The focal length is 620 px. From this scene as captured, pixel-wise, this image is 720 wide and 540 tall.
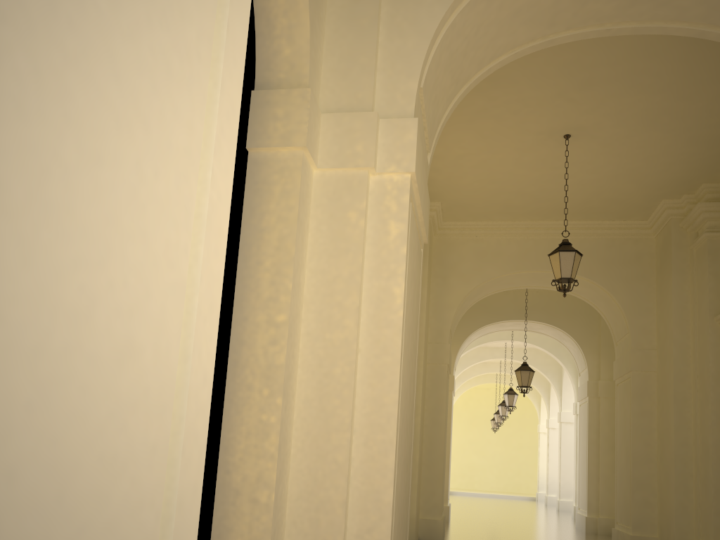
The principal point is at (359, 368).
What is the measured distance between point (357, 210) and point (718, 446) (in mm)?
8450

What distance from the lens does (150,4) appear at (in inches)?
35.8

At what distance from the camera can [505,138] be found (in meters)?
9.59

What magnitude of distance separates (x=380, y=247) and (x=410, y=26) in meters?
1.76

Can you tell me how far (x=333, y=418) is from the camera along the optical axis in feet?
13.8

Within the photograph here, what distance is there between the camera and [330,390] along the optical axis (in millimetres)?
4230

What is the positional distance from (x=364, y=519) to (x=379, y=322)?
1362 mm

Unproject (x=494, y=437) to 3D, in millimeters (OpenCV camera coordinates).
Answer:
(8381, 4323, 38326)

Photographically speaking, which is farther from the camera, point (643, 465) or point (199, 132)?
point (643, 465)

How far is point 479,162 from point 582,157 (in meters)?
1.66

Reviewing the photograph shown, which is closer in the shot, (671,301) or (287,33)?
(287,33)

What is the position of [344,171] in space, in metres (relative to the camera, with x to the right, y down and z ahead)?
(-0.11, -1.43, 4.47)

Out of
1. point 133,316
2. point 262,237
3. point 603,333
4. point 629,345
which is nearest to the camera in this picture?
point 133,316

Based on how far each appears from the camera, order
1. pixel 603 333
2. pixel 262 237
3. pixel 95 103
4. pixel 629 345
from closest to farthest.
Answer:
1. pixel 95 103
2. pixel 262 237
3. pixel 629 345
4. pixel 603 333

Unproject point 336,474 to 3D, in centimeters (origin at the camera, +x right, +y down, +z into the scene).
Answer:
(-16, 72, 413)

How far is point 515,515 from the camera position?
67.5ft

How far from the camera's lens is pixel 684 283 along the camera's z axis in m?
11.2

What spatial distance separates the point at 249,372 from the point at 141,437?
3128 mm

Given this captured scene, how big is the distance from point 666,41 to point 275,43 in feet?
17.6

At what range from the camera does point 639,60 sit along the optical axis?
761 cm

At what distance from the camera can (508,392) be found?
20085 millimetres

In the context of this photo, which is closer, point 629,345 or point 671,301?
point 671,301

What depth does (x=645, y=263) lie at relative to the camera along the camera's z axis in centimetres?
1240
